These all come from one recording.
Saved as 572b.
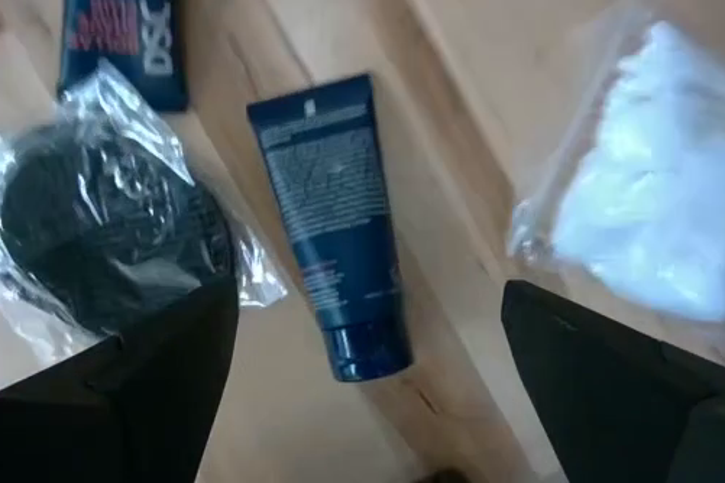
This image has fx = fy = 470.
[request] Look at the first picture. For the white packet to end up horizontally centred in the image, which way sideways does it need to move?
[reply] left
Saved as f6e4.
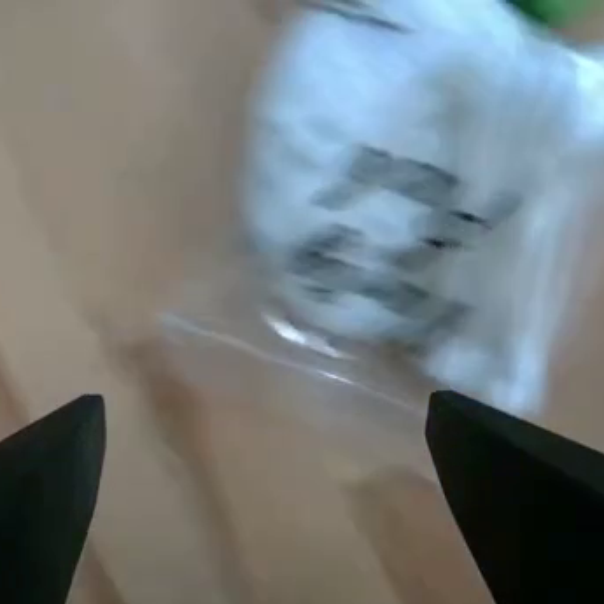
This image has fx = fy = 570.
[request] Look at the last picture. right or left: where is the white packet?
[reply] right
